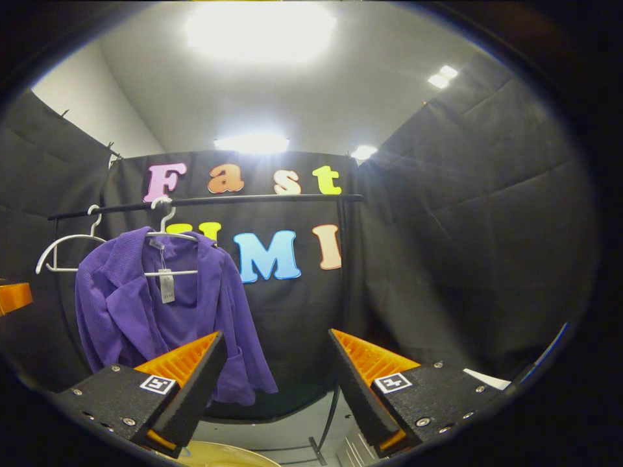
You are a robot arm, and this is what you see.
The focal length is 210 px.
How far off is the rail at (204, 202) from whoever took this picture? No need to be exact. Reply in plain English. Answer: It's roughly 40 cm from the lens.
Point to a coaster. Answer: No coaster in view, so I can't say.
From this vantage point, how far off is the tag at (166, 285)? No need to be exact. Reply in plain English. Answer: Roughly 39 cm.
